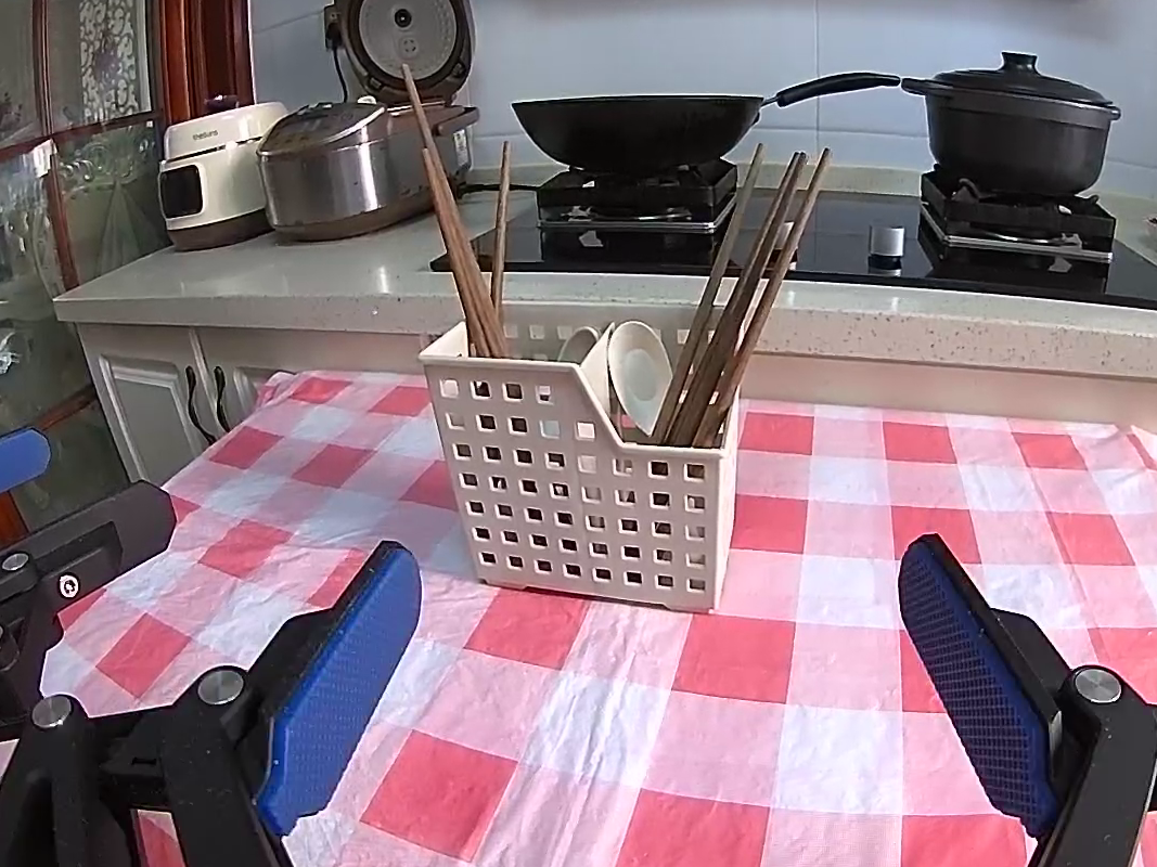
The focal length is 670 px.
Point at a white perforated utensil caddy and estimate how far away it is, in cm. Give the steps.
Pixel: (563, 506)
Edge pixels: (441, 434), (734, 473)
Span in pixels = sqrt((734 - 441)^2 + (473 - 434)^2) = 296 px
Physical span ≈ 14.5 cm
Depth = focal length * physical span / span in pixels = 670 * 14.5 / 296 = 32.8 cm
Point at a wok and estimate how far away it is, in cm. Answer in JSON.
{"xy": [654, 134], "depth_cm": 68.9}
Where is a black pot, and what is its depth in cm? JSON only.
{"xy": [1015, 129], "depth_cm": 59.3}
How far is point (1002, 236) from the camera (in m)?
0.650
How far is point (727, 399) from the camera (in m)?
0.334
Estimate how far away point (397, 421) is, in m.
0.554
